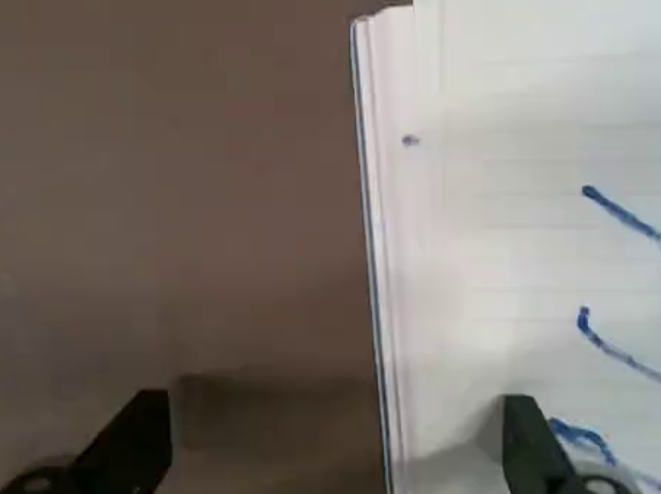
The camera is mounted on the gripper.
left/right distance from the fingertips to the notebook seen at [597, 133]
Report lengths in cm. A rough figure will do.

right: 6

